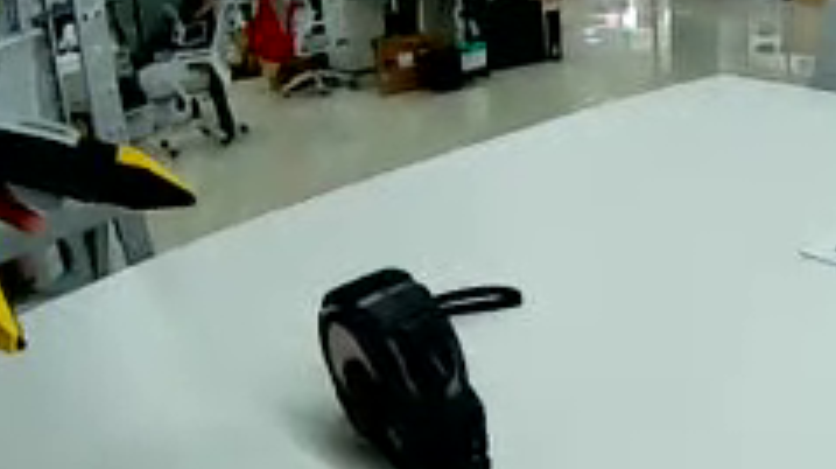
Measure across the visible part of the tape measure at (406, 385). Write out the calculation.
Actual size ≈ 8.9 cm
Endpoints: (394, 467), (423, 283)
Apparent size = √((423 − 394)² + (467 − 283)²) = 186 px
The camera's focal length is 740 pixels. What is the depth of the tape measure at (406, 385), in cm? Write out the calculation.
Distance = focal length × actual size ÷ apparent size = 740 × 8.9 ÷ 186 = 35.4 cm
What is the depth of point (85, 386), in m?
0.429
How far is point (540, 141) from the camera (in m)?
0.854
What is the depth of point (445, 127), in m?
3.721
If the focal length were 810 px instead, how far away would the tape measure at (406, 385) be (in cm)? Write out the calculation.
Distance = focal length × actual size ÷ apparent size = 810 × 8.9 ÷ 186 = 38.8 cm
